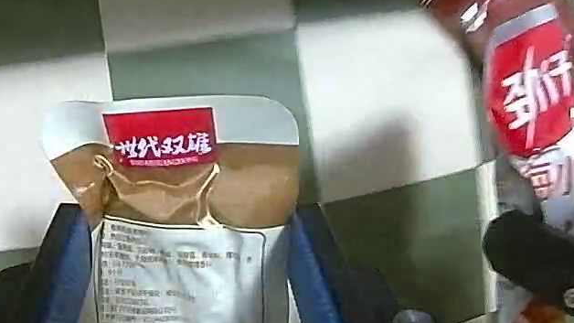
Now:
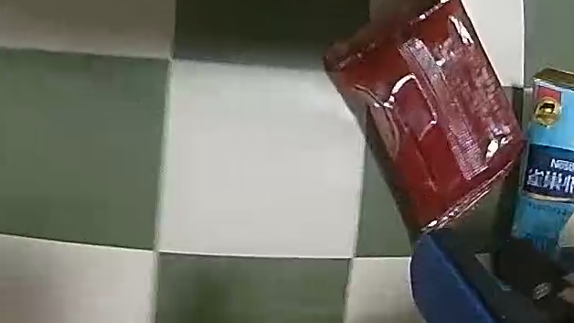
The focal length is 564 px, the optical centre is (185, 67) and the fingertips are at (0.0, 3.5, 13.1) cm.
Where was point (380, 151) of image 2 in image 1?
[479, 68]
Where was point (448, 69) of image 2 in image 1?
out of view
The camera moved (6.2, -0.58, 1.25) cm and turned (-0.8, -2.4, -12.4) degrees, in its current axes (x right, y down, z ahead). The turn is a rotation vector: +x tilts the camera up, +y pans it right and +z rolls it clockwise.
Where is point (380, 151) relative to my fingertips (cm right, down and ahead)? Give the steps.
Match in image 1: (479, 68)
Lens distortion: too large to triangulate
Depth by eye ≈ 21.2 cm
Right of the camera ≈ 7.7 cm
Down from the camera ≈ 3.3 cm
From the fingertips = (right, down, depth) - fingertips = (7.7, 3.3, 21.2) - (0.0, 3.5, 13.1) = (7.7, -0.2, 8.1) cm
Between the fingers? no
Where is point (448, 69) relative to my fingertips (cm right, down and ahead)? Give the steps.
Match in image 1: out of view, so can't triangulate
Depth by eye ≈ 20.8 cm
Right of the camera ≈ 10.5 cm
Down from the camera ≈ 0.1 cm
From the fingertips = (right, down, depth) - fingertips = (10.5, 0.1, 20.8) - (0.0, 3.5, 13.1) = (10.5, -3.4, 7.7) cm
Between the fingers? no
